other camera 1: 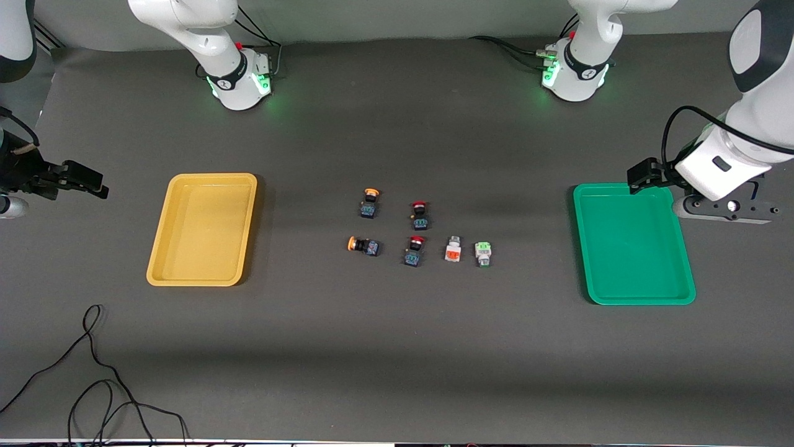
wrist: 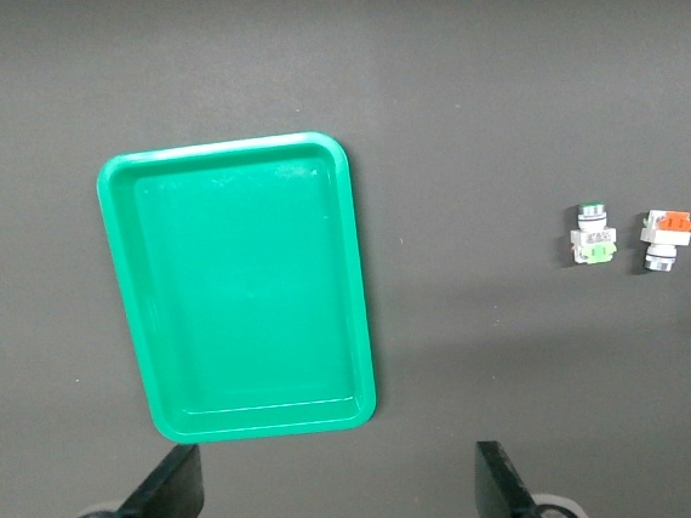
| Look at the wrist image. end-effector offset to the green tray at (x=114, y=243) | Left by 262 millimeters; up by 89 millimeters; forward by 342 millimeters |
